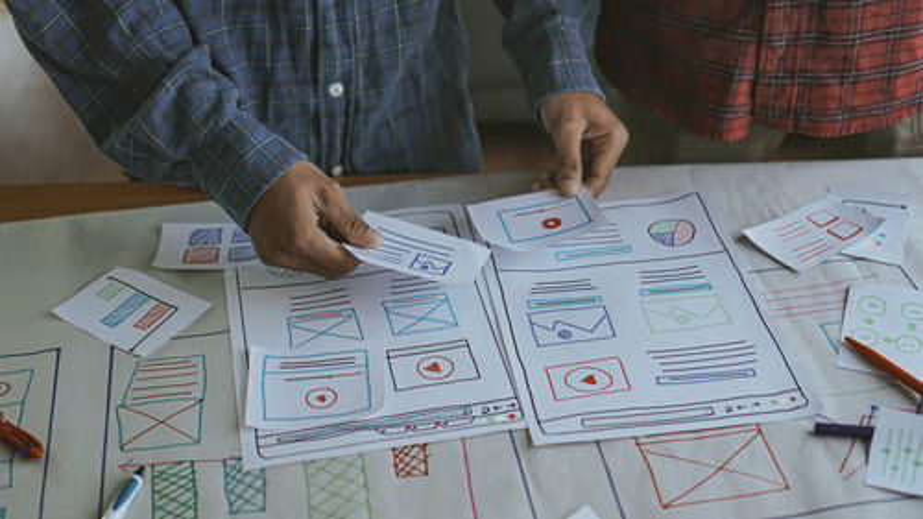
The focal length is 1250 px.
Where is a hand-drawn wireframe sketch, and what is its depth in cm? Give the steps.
Location: (648, 337)
Edge pixels: (501, 318), (781, 348)
Span in the image = √((781 - 501)² + (348 - 318)²) = 282 px
Real span ≈ 20.7 cm
Distance from the camera = focal length × real span / span in the image = 1250 × 20.7 / 282 = 91.8 cm
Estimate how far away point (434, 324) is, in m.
0.94
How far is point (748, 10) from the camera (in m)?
1.11
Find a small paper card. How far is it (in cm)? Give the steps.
Location: (131, 311)
Edge pixels: (56, 307), (207, 309)
Span in the image = √((207 - 56)² + (309 - 307)²) = 151 px
Real span ≈ 11.6 cm
Distance from the camera = focal length × real span / span in the image = 1250 × 11.6 / 151 = 96.0 cm
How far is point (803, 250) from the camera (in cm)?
100.5
